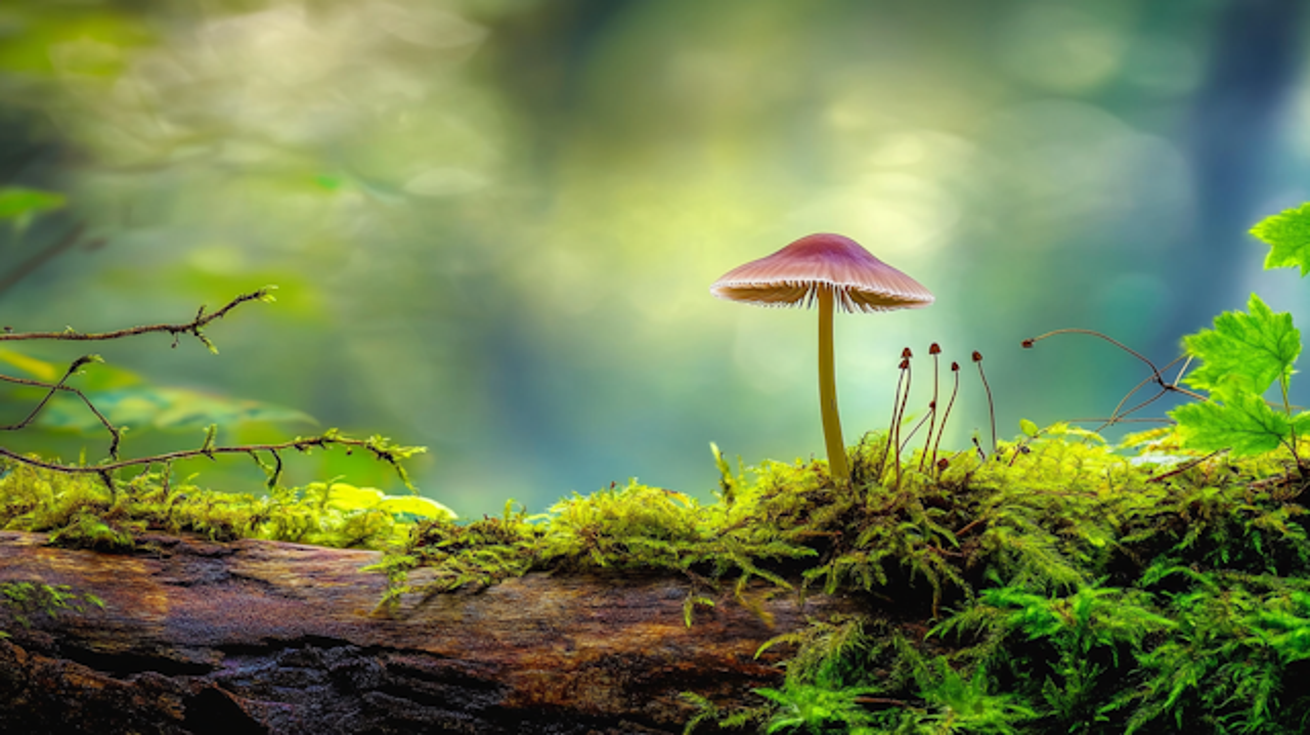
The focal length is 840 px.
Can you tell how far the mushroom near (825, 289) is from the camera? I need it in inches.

8.9 in

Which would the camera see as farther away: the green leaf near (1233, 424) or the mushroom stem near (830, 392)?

the mushroom stem

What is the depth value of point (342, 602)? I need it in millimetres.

200 mm

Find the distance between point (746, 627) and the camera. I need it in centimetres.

18.1 cm

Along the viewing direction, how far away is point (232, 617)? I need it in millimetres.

198 mm

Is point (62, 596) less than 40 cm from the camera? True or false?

true

